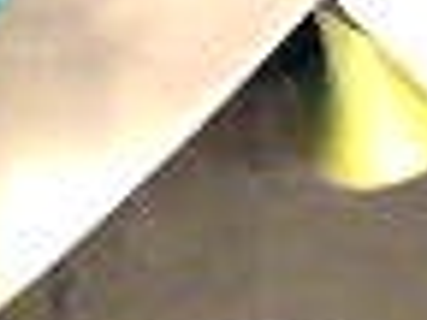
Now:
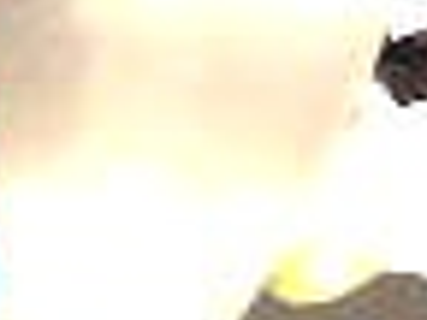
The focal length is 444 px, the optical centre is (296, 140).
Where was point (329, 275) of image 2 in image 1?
[407, 143]
